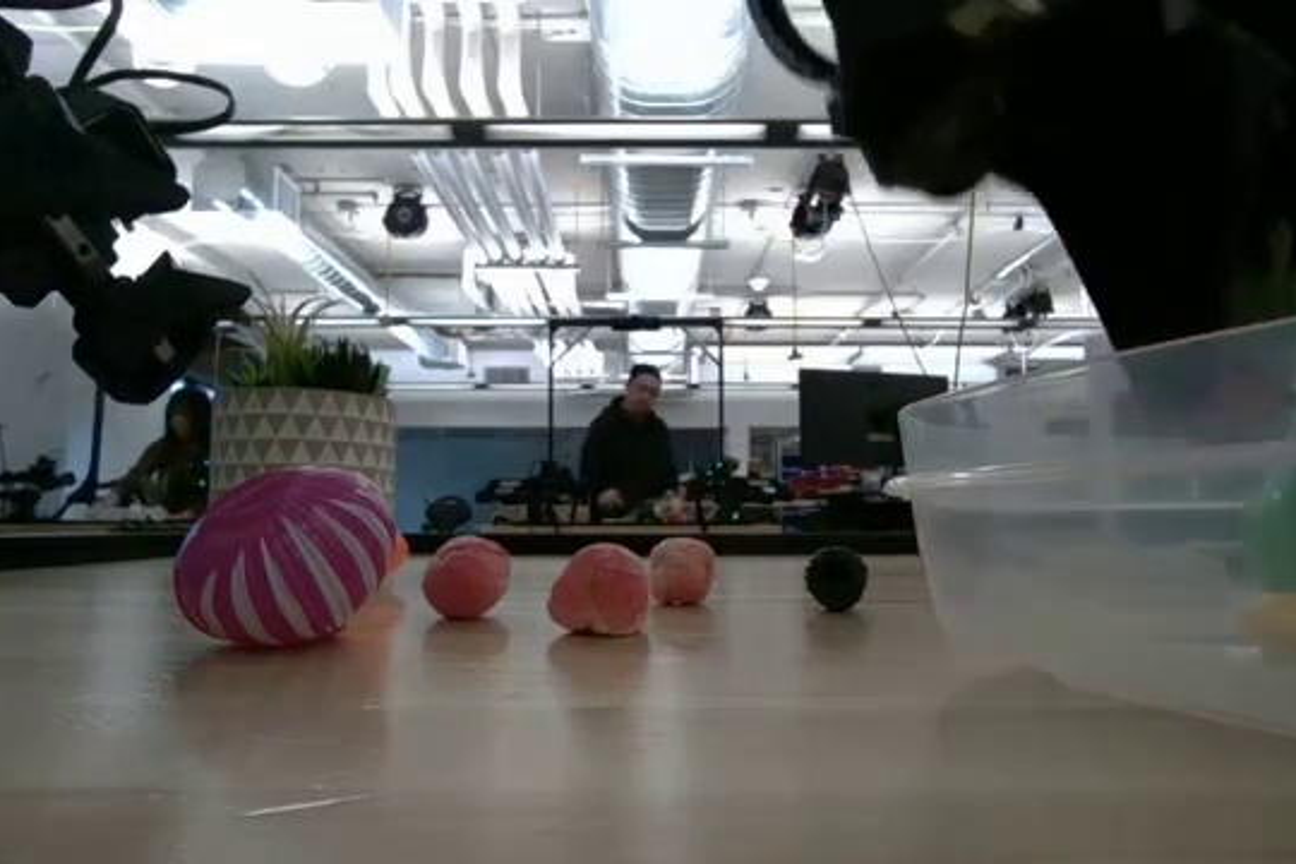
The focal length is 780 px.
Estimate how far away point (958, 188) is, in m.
0.268
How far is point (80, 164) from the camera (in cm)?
32.1
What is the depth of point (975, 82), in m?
0.222
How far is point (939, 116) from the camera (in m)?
0.231
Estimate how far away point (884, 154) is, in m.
0.240
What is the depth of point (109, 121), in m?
0.379
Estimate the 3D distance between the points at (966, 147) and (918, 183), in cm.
7.7
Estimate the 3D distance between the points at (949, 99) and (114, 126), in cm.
38.5
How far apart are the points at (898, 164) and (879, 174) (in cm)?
0.9
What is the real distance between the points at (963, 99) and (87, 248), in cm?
38.3
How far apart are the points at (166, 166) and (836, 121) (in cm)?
35.5
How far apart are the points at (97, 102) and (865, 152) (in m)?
0.368
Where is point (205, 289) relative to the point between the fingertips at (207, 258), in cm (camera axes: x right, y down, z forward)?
-1.6, 0.9, 2.6
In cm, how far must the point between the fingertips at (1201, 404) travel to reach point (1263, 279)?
3.6
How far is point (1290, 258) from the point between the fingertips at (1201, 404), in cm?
4.2
